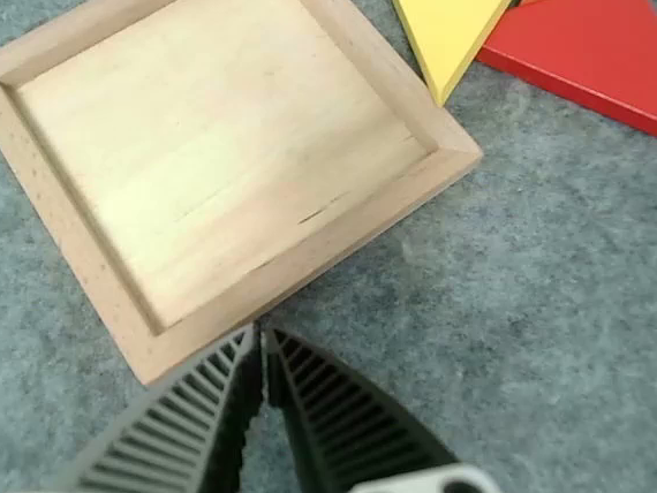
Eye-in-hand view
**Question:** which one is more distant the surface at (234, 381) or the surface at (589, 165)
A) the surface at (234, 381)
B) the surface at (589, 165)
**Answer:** B) the surface at (589, 165)

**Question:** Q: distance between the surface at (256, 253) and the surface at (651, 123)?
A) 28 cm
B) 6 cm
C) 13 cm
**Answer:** C) 13 cm

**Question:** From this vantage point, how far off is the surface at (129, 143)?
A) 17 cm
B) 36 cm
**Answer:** A) 17 cm

